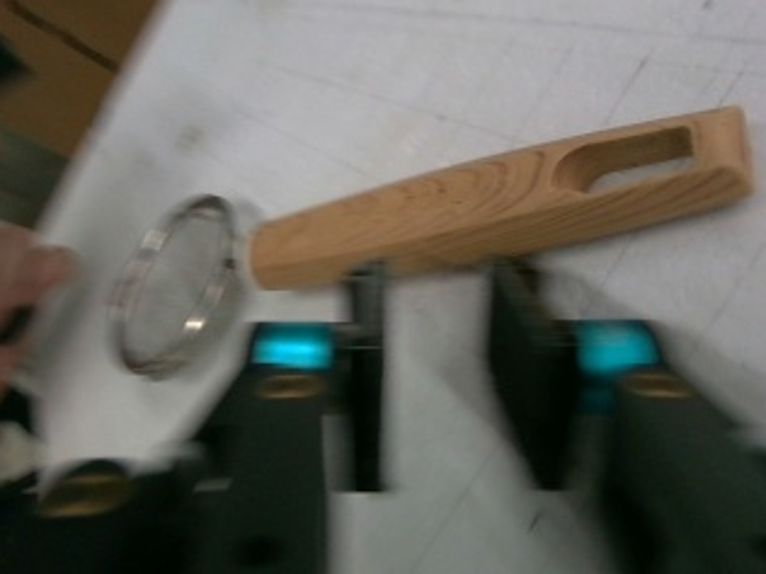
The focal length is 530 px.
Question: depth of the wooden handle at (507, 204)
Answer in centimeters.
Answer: 10.2 centimeters

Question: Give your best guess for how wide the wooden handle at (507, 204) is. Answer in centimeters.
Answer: 2.0 centimeters

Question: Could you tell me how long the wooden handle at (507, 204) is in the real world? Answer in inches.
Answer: 4.6 inches

